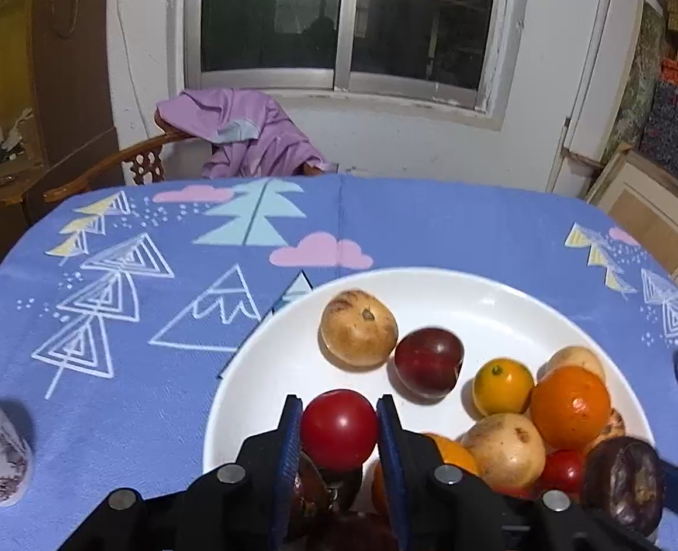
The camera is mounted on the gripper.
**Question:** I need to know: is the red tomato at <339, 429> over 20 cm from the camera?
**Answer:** No

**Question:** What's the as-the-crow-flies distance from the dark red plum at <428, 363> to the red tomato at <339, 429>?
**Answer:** ~9.1 cm

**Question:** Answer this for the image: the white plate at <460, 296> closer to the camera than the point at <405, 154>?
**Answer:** Yes

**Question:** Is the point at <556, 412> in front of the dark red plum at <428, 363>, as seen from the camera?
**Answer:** Yes

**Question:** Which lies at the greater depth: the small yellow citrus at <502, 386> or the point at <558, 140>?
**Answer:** The point at <558, 140>

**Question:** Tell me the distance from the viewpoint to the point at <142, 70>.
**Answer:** ~93.9 cm

